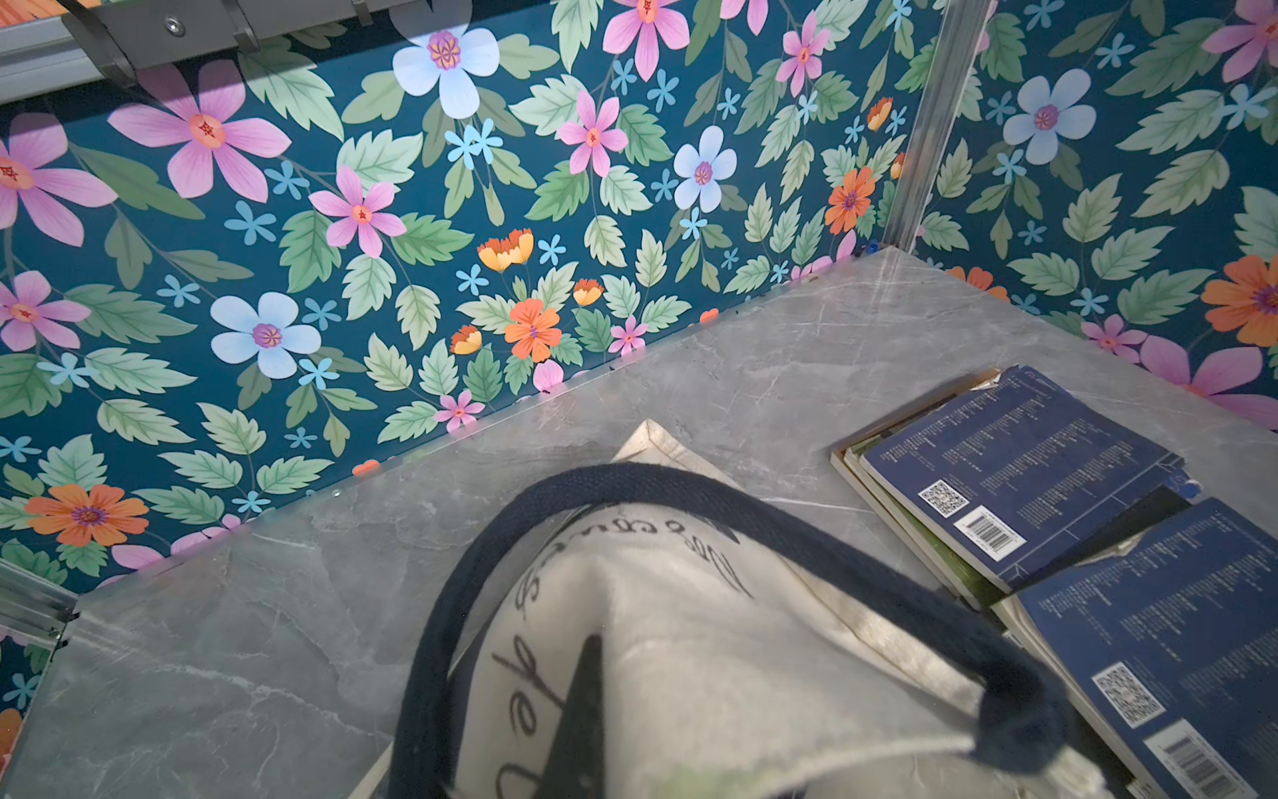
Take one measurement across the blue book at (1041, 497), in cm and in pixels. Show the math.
Real size ≈ 15.9 cm
Endpoints: (980, 386), (1076, 559)
Size in the image = √((1076 − 980)² + (559 − 386)²) = 198 px
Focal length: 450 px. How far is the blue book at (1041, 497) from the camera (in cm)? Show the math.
Depth = focal length × real size / size in the image = 450 × 15.9 / 198 = 36.1 cm
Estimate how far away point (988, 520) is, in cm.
34.5
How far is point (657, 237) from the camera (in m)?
0.551
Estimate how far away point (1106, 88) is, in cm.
46.7
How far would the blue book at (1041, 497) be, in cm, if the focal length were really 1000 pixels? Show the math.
Depth = focal length × real size / size in the image = 1000 × 15.9 / 198 = 80.3 cm
